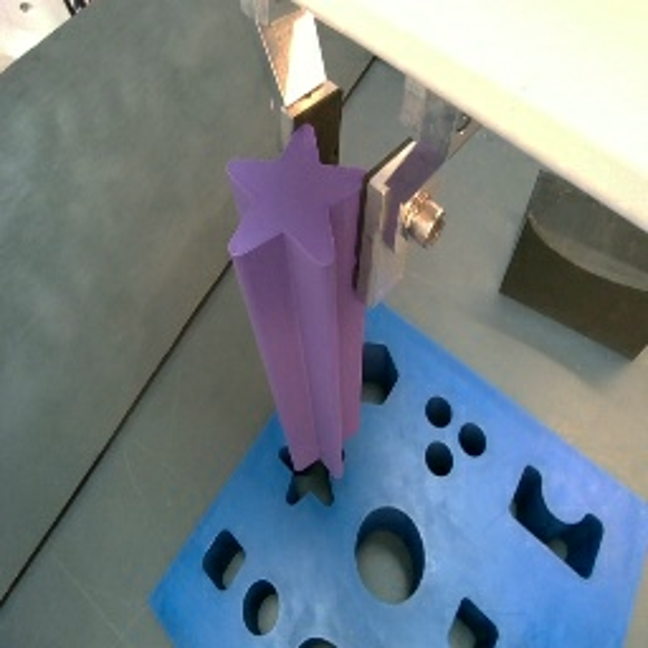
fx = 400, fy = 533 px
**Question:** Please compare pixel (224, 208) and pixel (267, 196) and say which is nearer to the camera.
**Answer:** pixel (267, 196)

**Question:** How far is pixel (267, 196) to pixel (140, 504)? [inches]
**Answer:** 10.7

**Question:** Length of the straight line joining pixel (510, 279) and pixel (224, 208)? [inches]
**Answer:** 11.3

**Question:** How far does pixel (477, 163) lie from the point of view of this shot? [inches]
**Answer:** 18.3

